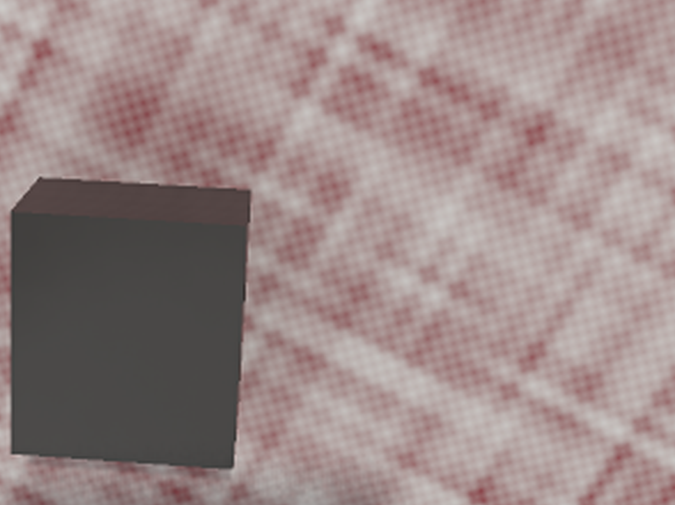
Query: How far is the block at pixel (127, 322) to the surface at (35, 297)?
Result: 12 mm
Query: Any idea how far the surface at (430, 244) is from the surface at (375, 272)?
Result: 9 mm
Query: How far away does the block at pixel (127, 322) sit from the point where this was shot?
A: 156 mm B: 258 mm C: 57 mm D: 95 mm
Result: A
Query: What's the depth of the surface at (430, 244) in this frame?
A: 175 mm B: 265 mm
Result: A
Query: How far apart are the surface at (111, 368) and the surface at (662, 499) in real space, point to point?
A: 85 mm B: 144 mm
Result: A
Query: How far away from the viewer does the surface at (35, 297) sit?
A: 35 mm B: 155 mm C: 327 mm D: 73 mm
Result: B
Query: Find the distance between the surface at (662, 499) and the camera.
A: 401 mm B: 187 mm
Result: B
